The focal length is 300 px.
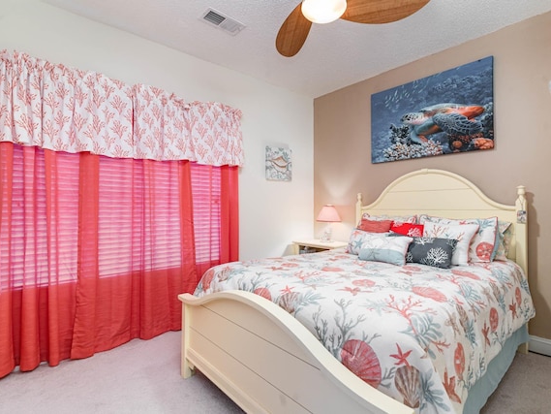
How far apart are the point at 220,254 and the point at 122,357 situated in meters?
1.17

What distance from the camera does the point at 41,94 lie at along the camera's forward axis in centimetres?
216

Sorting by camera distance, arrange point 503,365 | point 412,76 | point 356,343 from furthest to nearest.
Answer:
point 412,76, point 503,365, point 356,343

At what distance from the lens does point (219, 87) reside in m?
3.18

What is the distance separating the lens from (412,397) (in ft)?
3.16

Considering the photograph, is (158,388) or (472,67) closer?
(158,388)

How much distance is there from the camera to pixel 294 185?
3.82 m

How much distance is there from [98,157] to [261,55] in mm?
1735

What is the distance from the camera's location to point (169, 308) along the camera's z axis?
9.04 feet

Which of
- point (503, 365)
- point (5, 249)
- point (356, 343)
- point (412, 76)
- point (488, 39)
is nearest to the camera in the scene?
point (356, 343)

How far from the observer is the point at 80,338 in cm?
229

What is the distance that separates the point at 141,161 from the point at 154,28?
1.10m

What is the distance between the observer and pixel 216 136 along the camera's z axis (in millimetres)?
3031

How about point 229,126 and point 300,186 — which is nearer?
point 229,126

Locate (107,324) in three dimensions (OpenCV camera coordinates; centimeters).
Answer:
(-132, 92, 244)

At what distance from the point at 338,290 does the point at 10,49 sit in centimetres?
267

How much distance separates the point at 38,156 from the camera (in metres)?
2.20

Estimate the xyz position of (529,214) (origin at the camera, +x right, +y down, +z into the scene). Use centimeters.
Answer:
(199, 6, 228)

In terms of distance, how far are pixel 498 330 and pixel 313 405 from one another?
113 cm

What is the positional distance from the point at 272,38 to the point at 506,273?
8.39 feet

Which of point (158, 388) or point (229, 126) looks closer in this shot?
point (158, 388)

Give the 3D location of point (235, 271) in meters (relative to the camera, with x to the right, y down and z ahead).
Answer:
(-0.24, 0.40, 1.88)

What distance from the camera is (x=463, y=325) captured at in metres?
1.25
